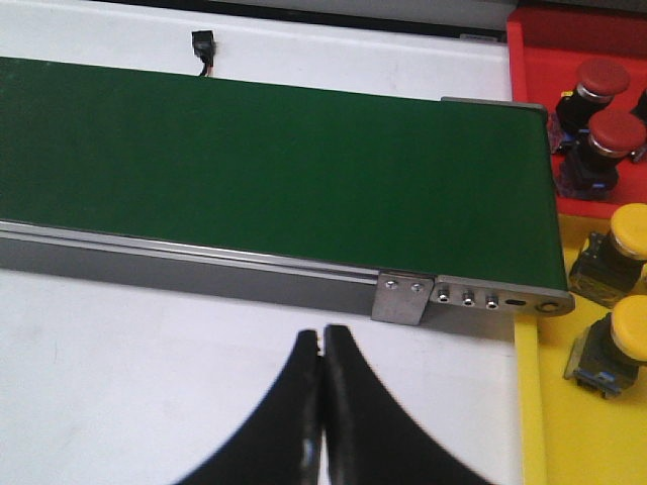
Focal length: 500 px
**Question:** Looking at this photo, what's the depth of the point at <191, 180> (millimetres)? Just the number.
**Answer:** 334

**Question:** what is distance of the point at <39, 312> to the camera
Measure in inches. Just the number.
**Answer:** 14.2

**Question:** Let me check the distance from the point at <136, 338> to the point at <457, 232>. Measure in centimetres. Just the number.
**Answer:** 22.9

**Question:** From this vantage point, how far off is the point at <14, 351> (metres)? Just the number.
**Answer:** 0.345

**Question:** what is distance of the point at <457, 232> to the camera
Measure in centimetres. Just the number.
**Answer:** 31.2

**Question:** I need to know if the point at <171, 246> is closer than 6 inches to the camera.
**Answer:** no

